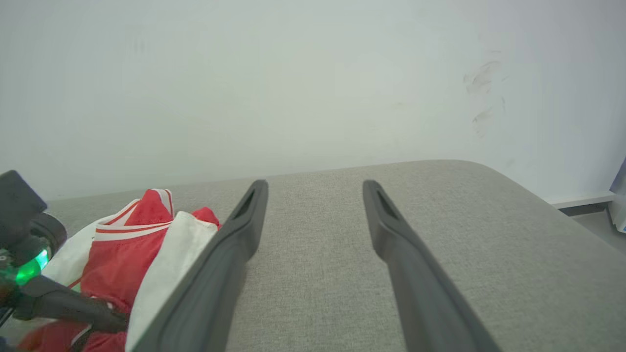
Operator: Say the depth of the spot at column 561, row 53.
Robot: 49.8 centimetres
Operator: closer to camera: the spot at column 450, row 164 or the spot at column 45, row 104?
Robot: the spot at column 450, row 164
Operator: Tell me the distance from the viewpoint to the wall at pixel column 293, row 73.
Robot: 51.1 centimetres
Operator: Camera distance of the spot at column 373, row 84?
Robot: 52.5 centimetres
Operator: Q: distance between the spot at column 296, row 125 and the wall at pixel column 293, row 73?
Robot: 11.2 centimetres
